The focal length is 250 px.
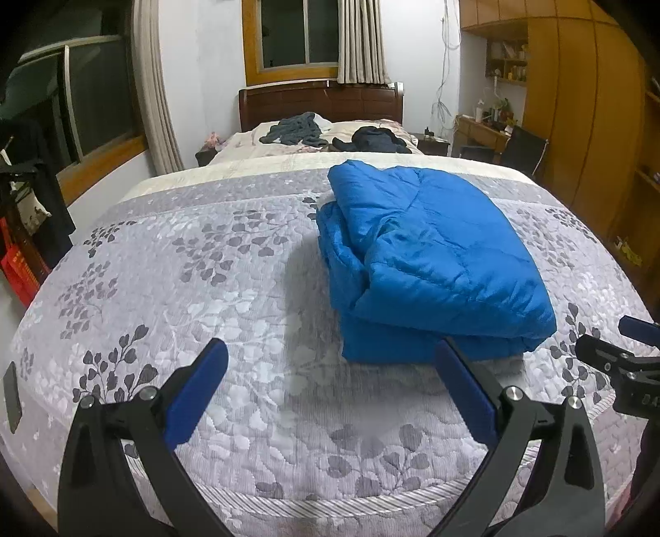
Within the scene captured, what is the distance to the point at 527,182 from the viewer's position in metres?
0.626

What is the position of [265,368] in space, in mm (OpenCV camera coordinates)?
(-64, 94, 229)

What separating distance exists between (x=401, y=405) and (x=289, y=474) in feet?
0.375

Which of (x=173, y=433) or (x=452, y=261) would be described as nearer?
(x=173, y=433)

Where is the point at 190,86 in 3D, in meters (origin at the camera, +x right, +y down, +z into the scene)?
(-1.484, -1.939, 1.819)

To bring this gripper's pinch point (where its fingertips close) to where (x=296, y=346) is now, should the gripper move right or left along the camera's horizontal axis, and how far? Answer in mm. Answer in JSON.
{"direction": "left", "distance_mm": 36}

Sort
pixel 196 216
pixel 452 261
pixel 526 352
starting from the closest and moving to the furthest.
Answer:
1. pixel 452 261
2. pixel 526 352
3. pixel 196 216

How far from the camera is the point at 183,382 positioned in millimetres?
72

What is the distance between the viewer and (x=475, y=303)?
0.158 metres

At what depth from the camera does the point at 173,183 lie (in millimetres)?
647

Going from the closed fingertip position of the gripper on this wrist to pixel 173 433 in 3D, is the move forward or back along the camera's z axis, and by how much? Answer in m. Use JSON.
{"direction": "back", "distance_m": 0.075}

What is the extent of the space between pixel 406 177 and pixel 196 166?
9.042ft

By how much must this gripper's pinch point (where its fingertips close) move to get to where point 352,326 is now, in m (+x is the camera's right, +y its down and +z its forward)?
(0.017, 0.012, 0.083)

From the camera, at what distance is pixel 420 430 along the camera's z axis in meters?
0.179

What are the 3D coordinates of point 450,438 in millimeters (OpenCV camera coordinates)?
(103, 145, 169)

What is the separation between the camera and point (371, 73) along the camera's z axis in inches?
80.45

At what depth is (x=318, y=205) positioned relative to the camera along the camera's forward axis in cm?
45.5

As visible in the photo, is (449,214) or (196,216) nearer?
(449,214)

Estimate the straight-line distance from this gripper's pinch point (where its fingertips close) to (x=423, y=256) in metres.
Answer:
0.084

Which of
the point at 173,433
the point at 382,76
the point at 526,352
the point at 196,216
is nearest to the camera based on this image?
the point at 173,433

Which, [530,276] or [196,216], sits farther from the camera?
[196,216]

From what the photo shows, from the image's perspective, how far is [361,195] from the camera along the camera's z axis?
9.55 inches

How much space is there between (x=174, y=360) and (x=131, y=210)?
54.4cm

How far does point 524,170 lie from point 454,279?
1.967 m

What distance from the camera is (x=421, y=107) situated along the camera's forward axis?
234.6cm

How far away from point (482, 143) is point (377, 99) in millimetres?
1203

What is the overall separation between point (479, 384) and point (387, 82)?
296.0cm
